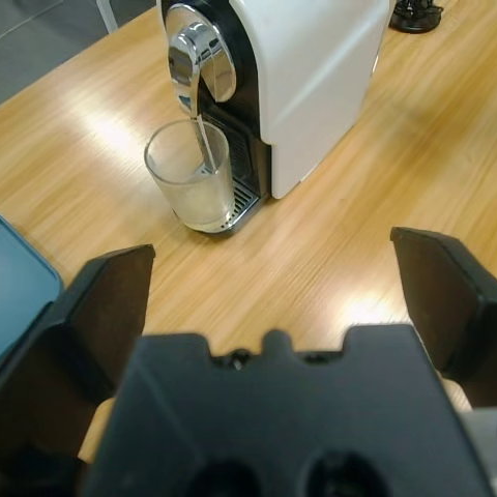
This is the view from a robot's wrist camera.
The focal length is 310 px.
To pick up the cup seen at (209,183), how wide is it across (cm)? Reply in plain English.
A grasp on the cup seen at (209,183) requires a jaw opening of about 6.4 centimetres.
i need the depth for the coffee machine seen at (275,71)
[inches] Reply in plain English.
In this image, the depth of the coffee machine seen at (275,71) is roughly 8.5 inches.
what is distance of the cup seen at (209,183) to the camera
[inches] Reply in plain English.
The cup seen at (209,183) sits 10.4 inches from the camera.
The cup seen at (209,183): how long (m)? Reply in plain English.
The estimated length of the cup seen at (209,183) is 0.102 metres.
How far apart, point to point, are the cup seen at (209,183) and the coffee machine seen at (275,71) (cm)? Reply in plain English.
The estimated distance from the coffee machine seen at (275,71) to the cup seen at (209,183) is 9.8 centimetres.
